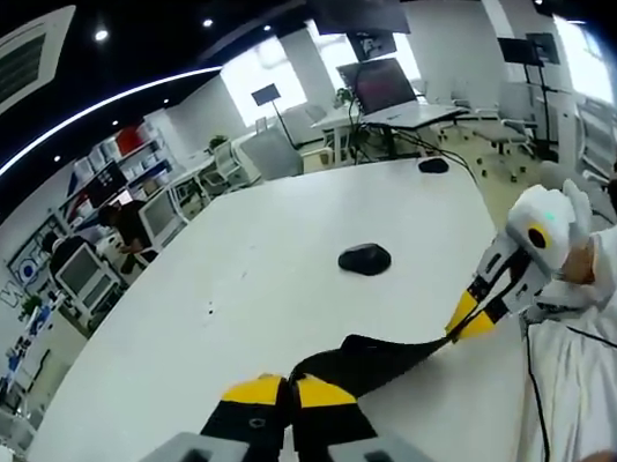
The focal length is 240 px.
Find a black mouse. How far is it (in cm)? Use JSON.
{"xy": [364, 259], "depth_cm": 42.2}
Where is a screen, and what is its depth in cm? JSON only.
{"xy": [383, 83], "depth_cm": 73.7}
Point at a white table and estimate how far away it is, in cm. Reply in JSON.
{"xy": [250, 302], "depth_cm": 50.4}
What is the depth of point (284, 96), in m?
4.344
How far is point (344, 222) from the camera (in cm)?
59.0
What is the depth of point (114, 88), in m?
2.485
